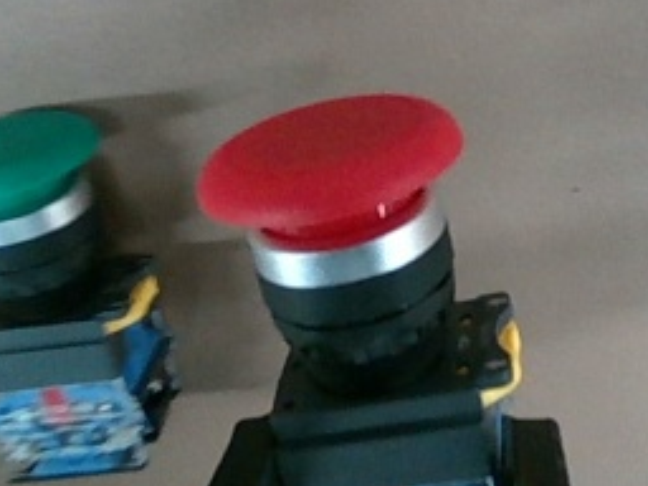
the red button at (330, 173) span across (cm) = 3.9
